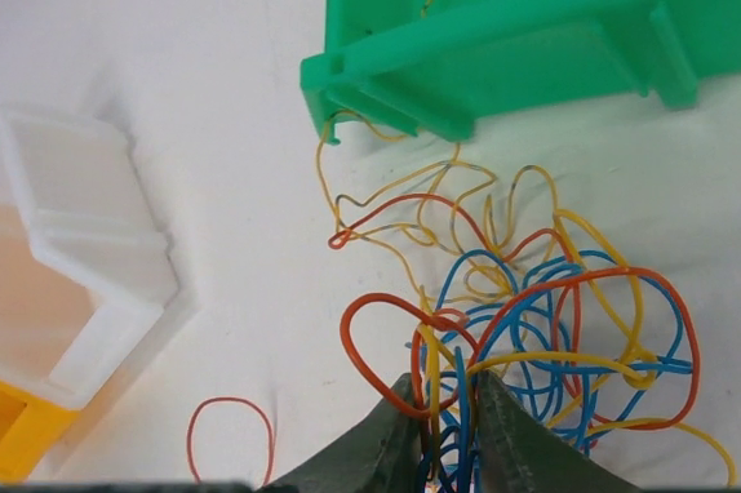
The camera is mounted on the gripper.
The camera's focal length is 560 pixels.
In this image, how far are the gripper's fingertips from the white bin @ (71, 235)? Give it in cm. Round it. Tell me briefly.
Around 27 cm to the white bin @ (71, 235).
fingertips to the green plastic bin @ (439, 65), forward component along the approach axis only? Give it in cm. Round it. Tell me briefly.
Approximately 9 cm.
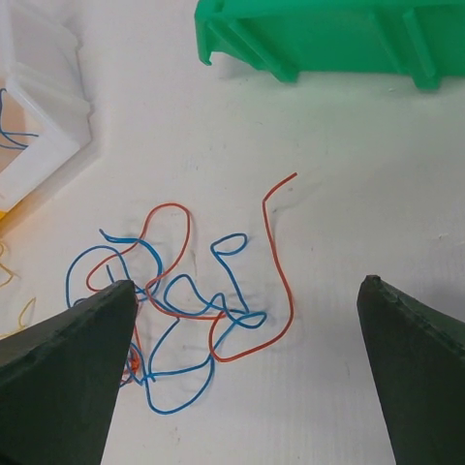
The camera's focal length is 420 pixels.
In this image, how far are the gripper's fingertips from the green bin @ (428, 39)? Give it in cm. Round it. Tell me briefly.
Around 13 cm to the green bin.
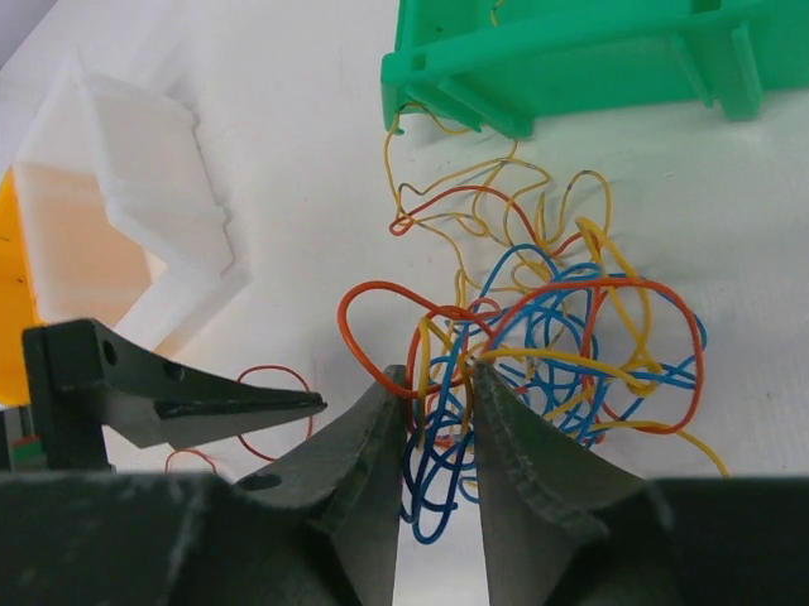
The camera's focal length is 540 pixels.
In this image, how far are the gripper's fingertips from the green plastic bin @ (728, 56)? Give it in cm. Round it. Tell me briefly.
Around 12 cm to the green plastic bin.
